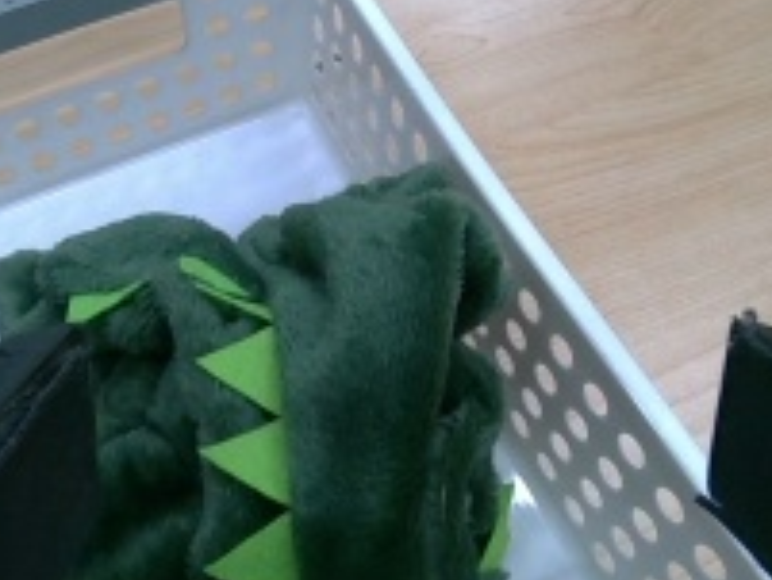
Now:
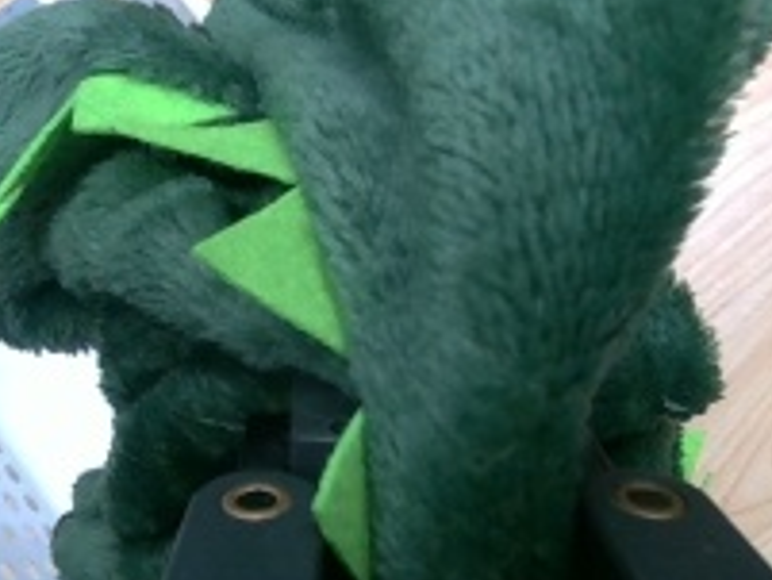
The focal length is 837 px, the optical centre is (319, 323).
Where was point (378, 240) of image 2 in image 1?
moved
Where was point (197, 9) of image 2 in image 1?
out of view
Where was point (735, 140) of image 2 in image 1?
out of view
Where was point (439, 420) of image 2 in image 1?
moved
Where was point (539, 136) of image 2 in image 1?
moved
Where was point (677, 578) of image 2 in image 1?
on the gripper
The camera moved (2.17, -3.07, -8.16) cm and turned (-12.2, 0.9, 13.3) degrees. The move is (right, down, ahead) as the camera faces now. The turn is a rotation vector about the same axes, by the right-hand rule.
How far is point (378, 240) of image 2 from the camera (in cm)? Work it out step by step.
Match in image 1: it moved, so can't triangulate
Depth by eye ~ 7.0 cm
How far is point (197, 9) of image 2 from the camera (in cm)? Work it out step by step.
Match in image 1: out of view, so can't triangulate
Depth by eye ~ 29.6 cm
